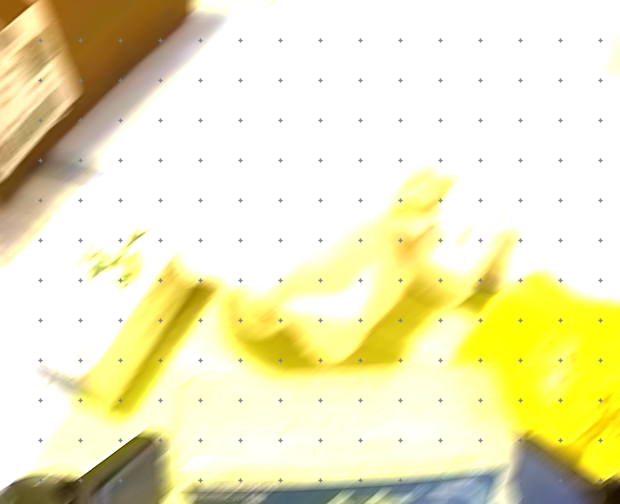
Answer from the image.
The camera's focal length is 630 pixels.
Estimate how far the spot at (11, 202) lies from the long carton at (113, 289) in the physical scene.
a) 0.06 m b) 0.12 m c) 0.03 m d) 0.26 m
b)

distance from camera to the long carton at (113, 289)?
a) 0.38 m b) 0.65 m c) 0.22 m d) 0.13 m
c)

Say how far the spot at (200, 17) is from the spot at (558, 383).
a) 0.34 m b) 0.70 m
a)

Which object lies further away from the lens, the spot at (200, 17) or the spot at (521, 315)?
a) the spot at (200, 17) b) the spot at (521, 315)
a)

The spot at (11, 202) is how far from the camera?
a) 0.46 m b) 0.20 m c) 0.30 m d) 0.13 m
c)

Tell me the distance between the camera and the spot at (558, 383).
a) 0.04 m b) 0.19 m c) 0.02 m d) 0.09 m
b)

